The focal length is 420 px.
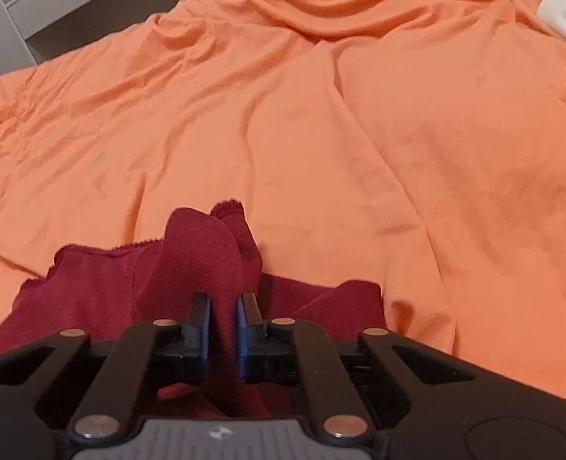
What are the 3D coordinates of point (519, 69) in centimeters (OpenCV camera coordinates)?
(19.3, -12.0, 28.1)

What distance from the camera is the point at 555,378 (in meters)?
0.160

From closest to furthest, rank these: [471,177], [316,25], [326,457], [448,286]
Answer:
[326,457]
[448,286]
[471,177]
[316,25]

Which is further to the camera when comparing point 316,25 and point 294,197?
point 316,25

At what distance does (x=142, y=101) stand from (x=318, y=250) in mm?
536

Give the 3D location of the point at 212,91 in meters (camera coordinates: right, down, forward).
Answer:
(-0.096, -0.193, 0.562)

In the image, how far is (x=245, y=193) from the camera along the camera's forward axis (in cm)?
35.7

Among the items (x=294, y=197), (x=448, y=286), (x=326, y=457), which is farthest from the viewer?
(x=294, y=197)

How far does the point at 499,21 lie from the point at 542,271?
350 millimetres

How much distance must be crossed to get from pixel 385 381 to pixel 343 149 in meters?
0.282

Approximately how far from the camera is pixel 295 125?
1.325ft

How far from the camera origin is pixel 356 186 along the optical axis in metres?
0.306

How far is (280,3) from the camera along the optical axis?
0.664 metres

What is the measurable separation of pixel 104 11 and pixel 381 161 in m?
1.833

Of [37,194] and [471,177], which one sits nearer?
[471,177]

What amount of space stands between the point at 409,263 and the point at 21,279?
0.359 m

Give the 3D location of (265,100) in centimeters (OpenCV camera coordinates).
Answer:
(-1.9, -15.3, 48.5)

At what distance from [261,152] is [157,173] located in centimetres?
12.0

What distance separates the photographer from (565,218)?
205mm

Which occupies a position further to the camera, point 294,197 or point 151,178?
point 151,178

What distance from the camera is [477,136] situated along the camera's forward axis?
25.5 centimetres

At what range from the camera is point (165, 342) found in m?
0.092

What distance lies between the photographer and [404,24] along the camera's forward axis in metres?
0.528
